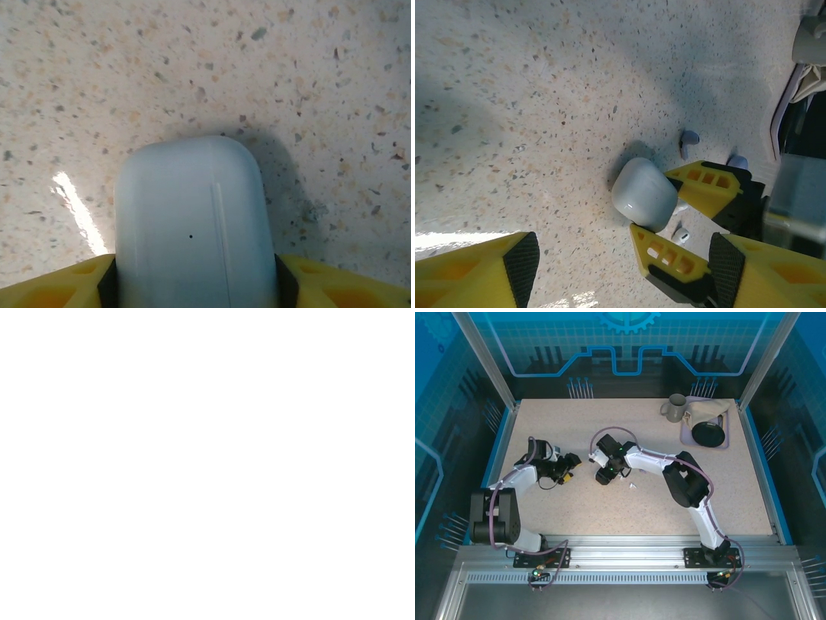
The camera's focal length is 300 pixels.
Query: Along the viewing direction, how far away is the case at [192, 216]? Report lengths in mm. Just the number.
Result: 77
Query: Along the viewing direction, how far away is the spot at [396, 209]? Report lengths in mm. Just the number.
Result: 100
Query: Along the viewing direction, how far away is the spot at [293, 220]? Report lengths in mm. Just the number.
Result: 103
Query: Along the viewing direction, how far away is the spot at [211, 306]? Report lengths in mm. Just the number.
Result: 72
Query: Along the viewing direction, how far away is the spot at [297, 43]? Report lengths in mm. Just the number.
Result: 103
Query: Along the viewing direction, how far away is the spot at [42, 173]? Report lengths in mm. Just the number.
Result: 112
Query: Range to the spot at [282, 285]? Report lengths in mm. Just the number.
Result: 80
